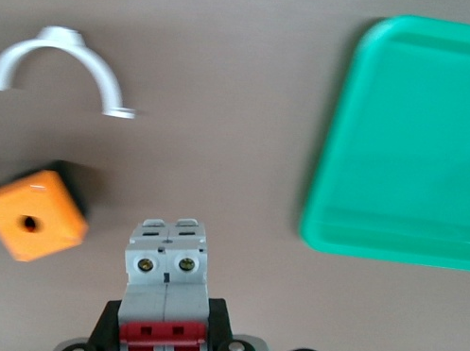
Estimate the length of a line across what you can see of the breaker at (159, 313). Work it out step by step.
Real span ≈ 3.5 cm
Opposite edges: (118, 315), (208, 312)
Apparent span = √((208 − 118)² + (315 − 312)²) = 90 px
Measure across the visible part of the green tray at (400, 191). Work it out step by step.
Real span ≈ 27.1 cm
Opposite edges: (393, 260), (423, 18)
Apparent span = √((423 − 393)² + (260 − 18)²) = 244 px
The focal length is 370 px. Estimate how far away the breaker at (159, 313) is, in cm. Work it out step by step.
Distance = focal length × real span ÷ apparent span = 370 × 3.5 ÷ 90 = 14.4 cm
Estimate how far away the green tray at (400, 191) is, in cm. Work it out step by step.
Distance = focal length × real span ÷ apparent span = 370 × 27.1 ÷ 244 = 41.1 cm
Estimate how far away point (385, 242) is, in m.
0.447
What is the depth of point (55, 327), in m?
0.529
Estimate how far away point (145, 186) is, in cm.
43.2
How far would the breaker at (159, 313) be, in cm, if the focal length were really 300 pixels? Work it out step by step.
Distance = focal length × real span ÷ apparent span = 300 × 3.5 ÷ 90 = 11.7 cm
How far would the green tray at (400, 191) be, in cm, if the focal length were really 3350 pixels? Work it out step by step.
Distance = focal length × real span ÷ apparent span = 3350 × 27.1 ÷ 244 = 372.1 cm
